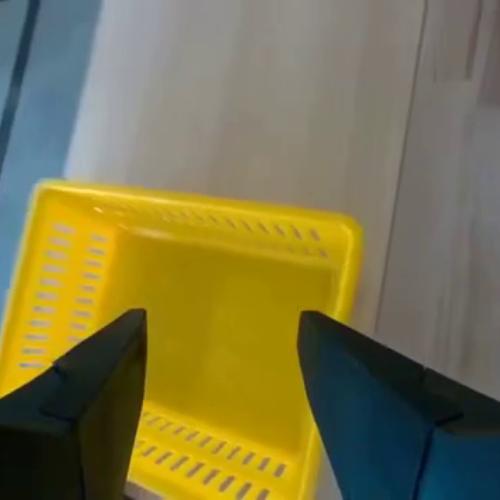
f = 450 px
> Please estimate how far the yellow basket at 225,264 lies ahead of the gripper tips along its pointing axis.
116 mm
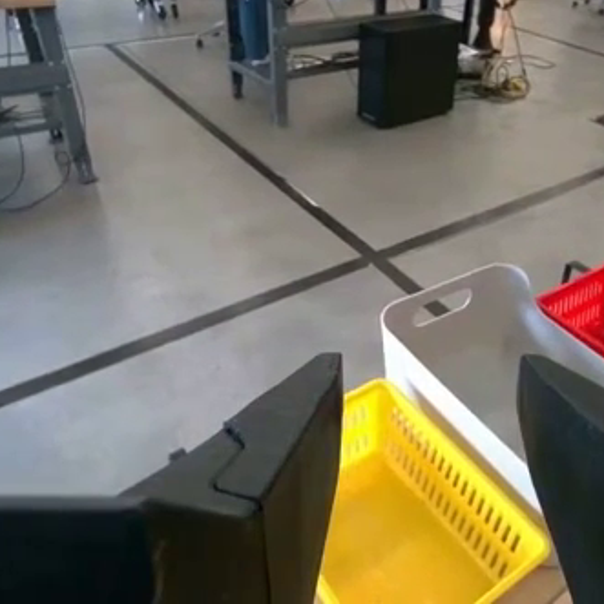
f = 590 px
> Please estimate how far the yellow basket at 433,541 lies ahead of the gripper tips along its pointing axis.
194 mm
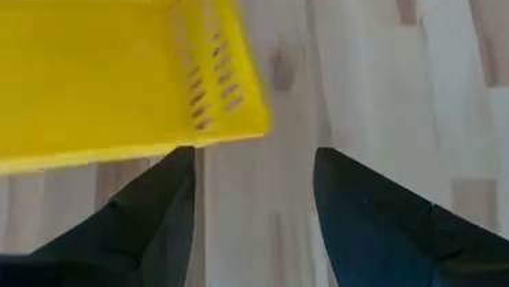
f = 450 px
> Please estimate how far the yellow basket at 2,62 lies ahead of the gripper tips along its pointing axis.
110 mm
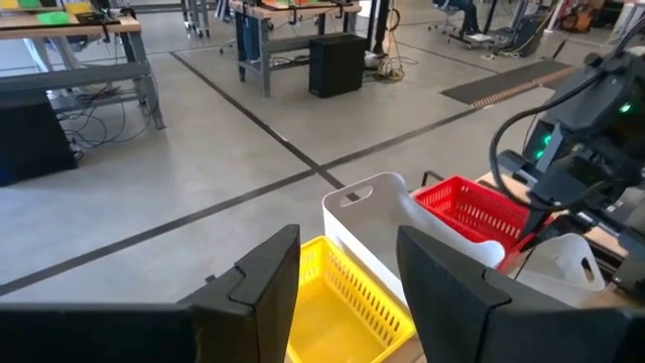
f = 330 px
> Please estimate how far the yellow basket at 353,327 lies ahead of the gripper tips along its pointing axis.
194 mm
